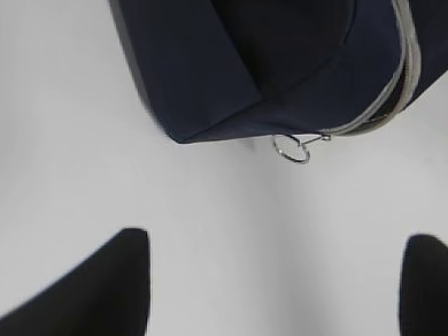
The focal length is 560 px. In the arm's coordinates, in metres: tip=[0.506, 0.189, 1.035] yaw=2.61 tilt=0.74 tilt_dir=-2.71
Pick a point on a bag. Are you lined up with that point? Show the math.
Bag: pixel (284, 16)
Where the gripper would land if it went straight down: (75, 279)
Error right in the image ≈ 0.056 m
Error up in the image ≈ 0.120 m
Image right, in the arm's axes = (cos(yaw), sin(yaw)) = (cos(2.61), sin(2.61)) = (-0.862, 0.507)
Image up, in the arm's axes = (-sin(yaw), cos(yaw)) = (-0.507, -0.862)
Move = error right * image right + error up * image up = 0.056 * (-0.862, 0.507) + 0.120 * (-0.507, -0.862) = (-0.109, -0.075) m
Target = tip + move = (0.506, 0.189) + (-0.109, -0.075) = (0.397, 0.114) m
Length of the move = sqrt((-0.109)^2 + (-0.075)^2) = 0.132 m
Lined up (within 0.02 m)? 0.132 >= 0.02, so no
